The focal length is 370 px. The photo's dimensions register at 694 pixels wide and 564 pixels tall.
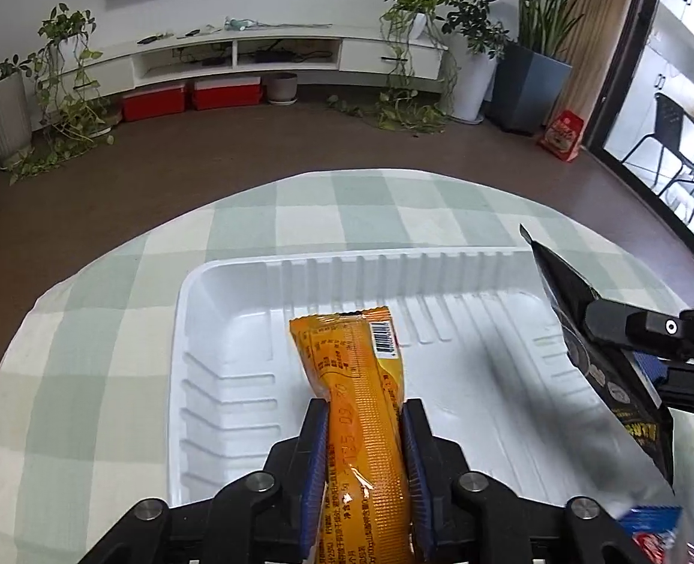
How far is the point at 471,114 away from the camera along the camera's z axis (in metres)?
1.847

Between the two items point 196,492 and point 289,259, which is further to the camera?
point 289,259

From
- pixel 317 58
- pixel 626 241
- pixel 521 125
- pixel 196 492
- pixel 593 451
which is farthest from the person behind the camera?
pixel 521 125

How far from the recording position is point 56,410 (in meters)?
0.161

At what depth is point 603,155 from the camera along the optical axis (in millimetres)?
1997

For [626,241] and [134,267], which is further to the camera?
[626,241]

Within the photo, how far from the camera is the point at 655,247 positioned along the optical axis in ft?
4.501

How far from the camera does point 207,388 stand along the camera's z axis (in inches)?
6.76

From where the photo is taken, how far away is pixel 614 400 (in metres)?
0.134

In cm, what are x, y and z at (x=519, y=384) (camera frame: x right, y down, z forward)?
(11.0, 6.4, 21.2)

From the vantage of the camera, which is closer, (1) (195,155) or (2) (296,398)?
(2) (296,398)

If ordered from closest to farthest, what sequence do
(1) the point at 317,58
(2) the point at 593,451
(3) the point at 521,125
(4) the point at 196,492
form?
1. (4) the point at 196,492
2. (2) the point at 593,451
3. (1) the point at 317,58
4. (3) the point at 521,125

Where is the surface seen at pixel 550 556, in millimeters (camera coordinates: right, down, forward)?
(45, 60, 56)

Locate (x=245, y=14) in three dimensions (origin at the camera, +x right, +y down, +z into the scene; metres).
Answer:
(-0.530, -1.380, 1.486)

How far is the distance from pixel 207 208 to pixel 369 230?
0.141 m

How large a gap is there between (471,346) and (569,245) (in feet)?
0.643

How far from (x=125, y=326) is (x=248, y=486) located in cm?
18.5

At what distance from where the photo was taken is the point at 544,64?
1556 mm

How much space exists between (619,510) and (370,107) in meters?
1.907

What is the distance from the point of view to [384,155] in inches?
56.55

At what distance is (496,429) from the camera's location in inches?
7.38

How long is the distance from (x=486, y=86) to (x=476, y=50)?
9.88 inches

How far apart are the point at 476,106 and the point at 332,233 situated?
1.944m
